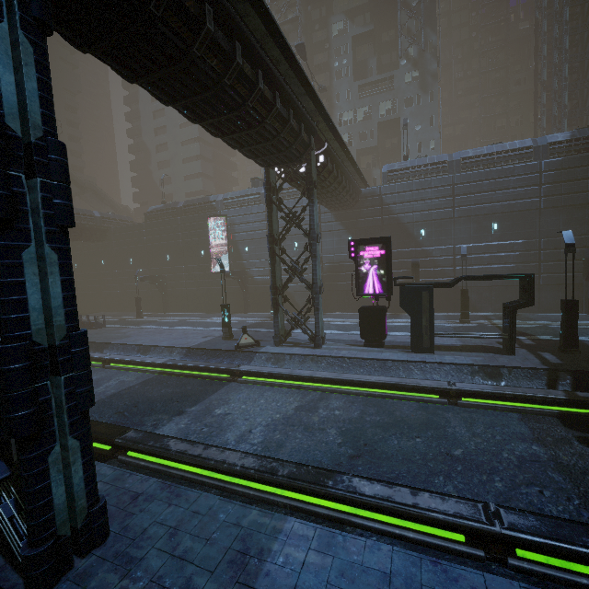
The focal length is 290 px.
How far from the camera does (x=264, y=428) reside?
1061 cm

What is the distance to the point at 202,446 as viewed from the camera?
27.6ft

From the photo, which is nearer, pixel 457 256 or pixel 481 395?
pixel 481 395

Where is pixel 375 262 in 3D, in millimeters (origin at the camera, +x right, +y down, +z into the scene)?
(4455, -1737, 16109)

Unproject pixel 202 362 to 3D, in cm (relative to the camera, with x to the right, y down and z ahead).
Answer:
(-519, 384, 1670)

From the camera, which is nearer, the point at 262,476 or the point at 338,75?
the point at 262,476

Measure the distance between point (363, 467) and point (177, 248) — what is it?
3517 centimetres

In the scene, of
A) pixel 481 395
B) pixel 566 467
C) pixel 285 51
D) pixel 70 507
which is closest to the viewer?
pixel 70 507

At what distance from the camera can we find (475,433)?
960 cm

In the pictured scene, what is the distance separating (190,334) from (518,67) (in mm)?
72507

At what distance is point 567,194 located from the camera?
2256cm

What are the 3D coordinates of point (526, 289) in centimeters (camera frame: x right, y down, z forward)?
(1052, -23, 1334)

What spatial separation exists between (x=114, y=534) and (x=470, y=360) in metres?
14.0

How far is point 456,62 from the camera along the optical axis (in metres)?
56.8

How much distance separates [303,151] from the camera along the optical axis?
48.2ft

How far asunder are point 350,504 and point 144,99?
228 ft

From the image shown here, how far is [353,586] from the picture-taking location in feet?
13.7

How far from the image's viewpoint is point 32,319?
4.23 m

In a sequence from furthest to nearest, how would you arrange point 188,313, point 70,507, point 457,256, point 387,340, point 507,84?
1. point 507,84
2. point 188,313
3. point 457,256
4. point 387,340
5. point 70,507

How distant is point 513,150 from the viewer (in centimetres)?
2384

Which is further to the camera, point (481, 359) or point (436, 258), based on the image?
point (436, 258)

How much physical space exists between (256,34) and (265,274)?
24117 mm

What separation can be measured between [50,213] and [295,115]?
454 inches
